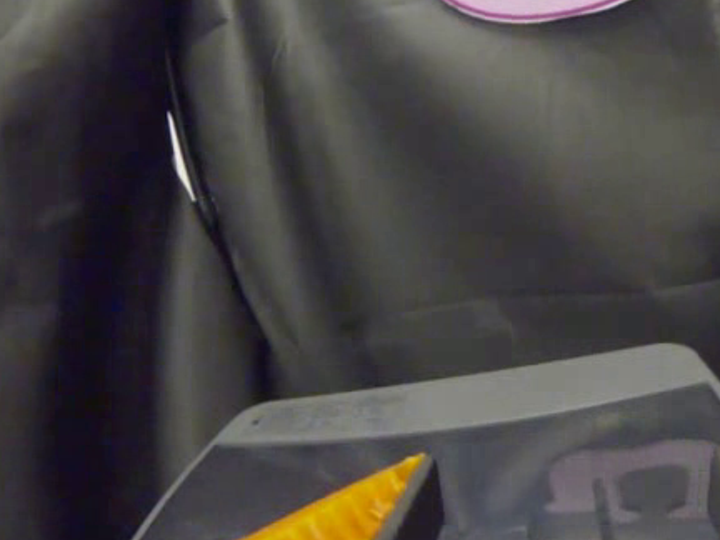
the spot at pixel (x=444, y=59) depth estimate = 425mm.
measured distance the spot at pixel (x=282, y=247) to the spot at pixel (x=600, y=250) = 287mm.
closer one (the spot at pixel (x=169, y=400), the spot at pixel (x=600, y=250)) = The spot at pixel (x=600, y=250).
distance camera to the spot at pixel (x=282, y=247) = 514mm.
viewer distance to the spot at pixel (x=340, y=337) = 517mm.
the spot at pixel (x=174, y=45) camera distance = 511mm.
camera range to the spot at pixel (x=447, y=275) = 465mm.
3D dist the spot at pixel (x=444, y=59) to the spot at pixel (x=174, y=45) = 295mm.
